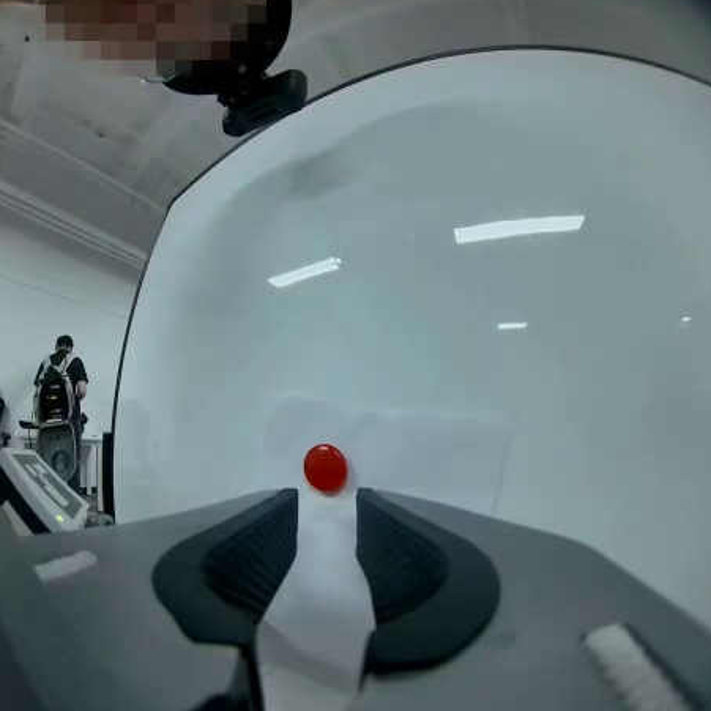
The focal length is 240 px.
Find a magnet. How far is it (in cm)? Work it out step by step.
Location: (325, 467)
Endpoints: (325, 443), (325, 494)
Size in pixels = 494 - 443 = 51 px
Physical size ~ 3.1 cm
Distance from the camera = focal length * physical size / size in pixels = 240 * 3.1 / 51 = 14.6 cm
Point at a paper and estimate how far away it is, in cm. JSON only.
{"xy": [429, 443], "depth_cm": 11.8}
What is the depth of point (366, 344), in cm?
14.7
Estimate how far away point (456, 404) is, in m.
0.115
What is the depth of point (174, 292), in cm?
30.6
